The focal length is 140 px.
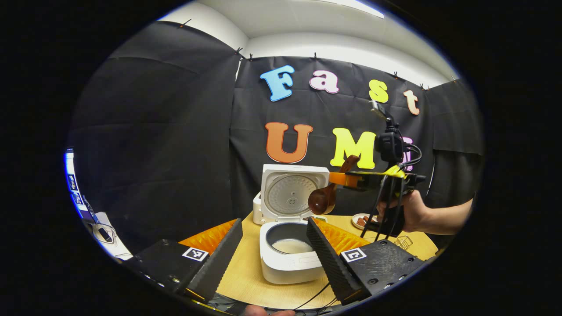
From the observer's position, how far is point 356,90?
0.81 meters

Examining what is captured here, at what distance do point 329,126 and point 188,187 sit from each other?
1.00m

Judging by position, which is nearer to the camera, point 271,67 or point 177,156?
point 177,156

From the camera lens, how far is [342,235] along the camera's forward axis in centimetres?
9.6

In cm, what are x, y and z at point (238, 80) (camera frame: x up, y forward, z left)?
(70.2, 89.7, 32.4)

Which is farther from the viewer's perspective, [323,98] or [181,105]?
[323,98]

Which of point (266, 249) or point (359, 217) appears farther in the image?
point (359, 217)

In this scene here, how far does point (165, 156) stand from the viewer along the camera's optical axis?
537 mm

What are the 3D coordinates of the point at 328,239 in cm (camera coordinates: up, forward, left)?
(-7.5, 9.4, -4.0)

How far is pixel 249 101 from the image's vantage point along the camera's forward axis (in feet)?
3.01

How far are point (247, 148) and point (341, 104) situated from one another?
752 millimetres

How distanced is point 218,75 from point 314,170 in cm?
90.0

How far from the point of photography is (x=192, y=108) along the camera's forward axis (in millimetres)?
624

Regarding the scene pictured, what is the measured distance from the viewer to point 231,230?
0.359 feet

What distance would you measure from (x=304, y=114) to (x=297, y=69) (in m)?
0.43

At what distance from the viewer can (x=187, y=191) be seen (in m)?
0.66

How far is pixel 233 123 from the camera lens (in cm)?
92.2

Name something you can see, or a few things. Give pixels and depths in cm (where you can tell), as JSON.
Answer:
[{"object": "white rice cooker", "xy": [290, 263], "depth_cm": 24.1}, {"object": "small wire rack", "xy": [404, 241]}, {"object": "wooden spoon", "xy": [322, 199]}, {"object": "inner pot", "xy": [292, 245], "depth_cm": 45.2}]
